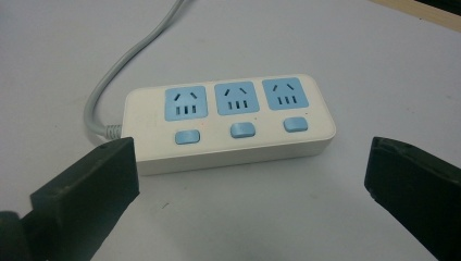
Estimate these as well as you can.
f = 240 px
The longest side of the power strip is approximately 6 inches.
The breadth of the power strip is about 3 inches.
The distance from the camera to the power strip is 7 inches.
